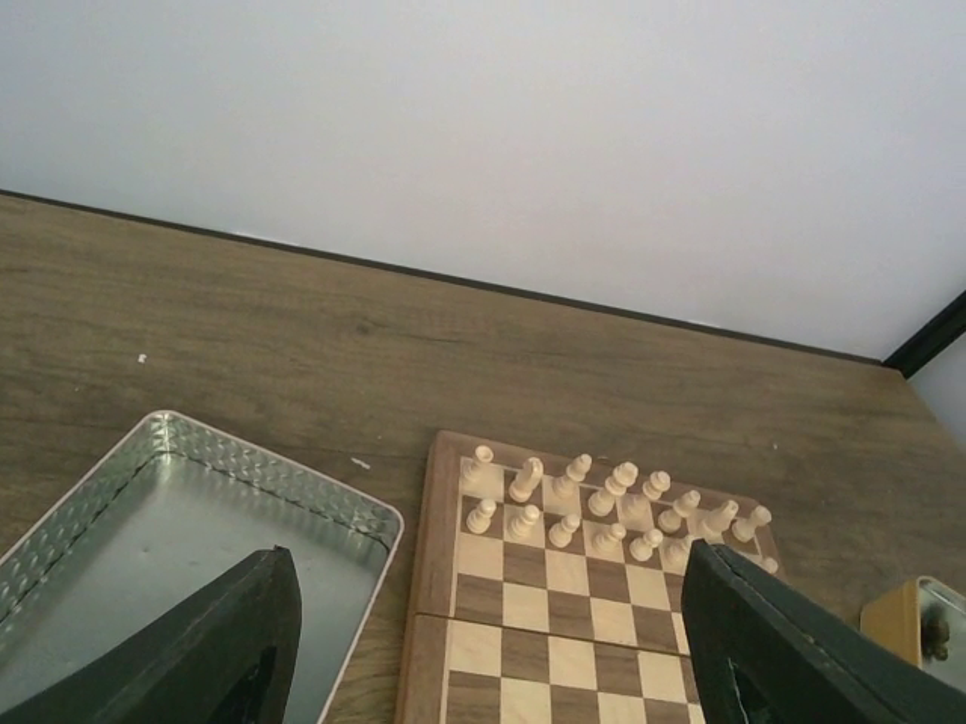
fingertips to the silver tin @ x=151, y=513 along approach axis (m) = 0.222
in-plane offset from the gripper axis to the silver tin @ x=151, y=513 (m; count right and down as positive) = (-0.212, 0.165)
